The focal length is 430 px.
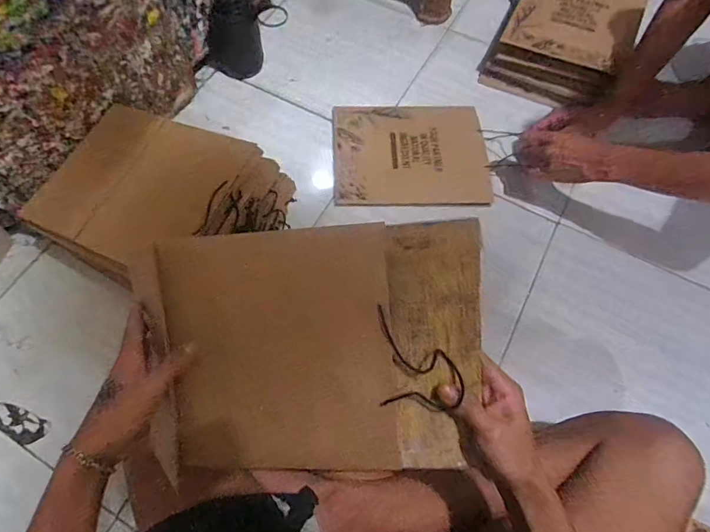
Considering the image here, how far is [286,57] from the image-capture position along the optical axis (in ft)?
3.339

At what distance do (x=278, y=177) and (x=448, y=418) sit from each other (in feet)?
1.430

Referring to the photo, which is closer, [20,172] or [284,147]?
[20,172]

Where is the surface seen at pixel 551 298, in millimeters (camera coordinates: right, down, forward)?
(349, 59, 802)

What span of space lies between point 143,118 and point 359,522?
693 millimetres

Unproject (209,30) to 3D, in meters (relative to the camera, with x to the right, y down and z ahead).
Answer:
(-0.316, -0.506, 0.912)

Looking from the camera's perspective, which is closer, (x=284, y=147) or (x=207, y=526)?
(x=207, y=526)

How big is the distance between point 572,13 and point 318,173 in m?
0.697

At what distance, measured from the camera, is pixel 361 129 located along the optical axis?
3.001 feet

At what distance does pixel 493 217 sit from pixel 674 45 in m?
0.553

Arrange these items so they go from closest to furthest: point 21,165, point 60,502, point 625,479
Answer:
point 60,502
point 625,479
point 21,165

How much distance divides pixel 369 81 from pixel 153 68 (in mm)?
474

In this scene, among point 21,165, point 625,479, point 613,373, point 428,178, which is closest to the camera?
point 625,479

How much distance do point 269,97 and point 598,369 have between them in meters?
0.853

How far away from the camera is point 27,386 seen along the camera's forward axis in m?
0.659

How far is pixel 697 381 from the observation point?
0.757 metres

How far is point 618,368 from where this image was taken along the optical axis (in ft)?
2.486

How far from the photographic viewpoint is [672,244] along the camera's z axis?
925 mm

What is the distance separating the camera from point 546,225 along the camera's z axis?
34.36 inches

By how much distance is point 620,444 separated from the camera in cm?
49.7

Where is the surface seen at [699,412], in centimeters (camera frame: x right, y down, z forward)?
(55.1, 23.7, 73.8)

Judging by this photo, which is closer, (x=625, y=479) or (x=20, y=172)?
(x=625, y=479)

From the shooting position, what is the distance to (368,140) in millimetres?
906
